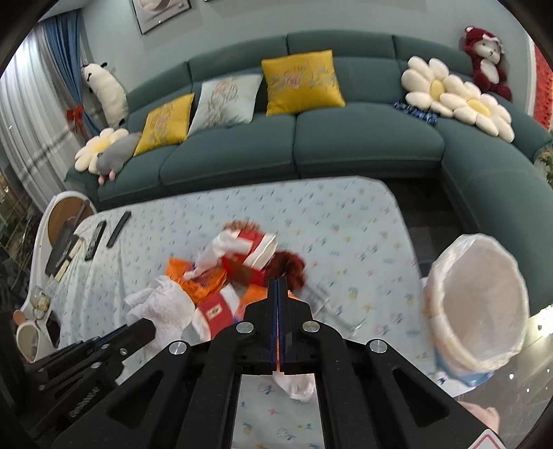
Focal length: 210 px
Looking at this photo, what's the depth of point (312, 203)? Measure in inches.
19.1 inches.

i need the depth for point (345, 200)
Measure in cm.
47.3 centimetres.

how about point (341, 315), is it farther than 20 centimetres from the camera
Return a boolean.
True

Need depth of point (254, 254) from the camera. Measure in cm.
37.7 centimetres.

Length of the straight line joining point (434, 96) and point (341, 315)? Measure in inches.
56.5 inches.

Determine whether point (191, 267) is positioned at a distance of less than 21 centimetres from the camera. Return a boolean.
False

